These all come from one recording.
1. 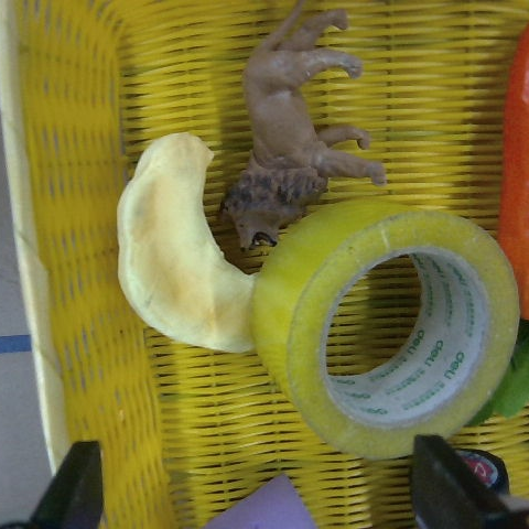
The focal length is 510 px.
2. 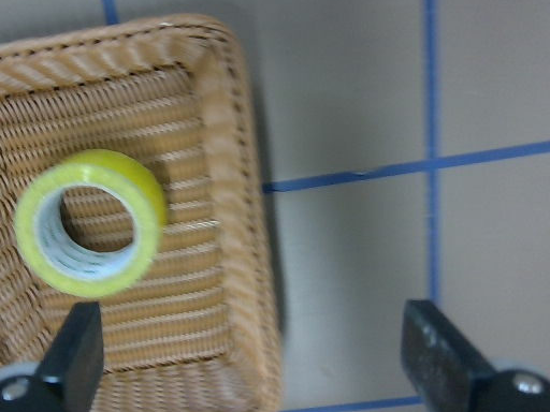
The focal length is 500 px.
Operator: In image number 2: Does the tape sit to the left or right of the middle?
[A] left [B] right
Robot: [A] left
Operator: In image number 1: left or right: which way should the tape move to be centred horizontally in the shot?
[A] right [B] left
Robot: [B] left
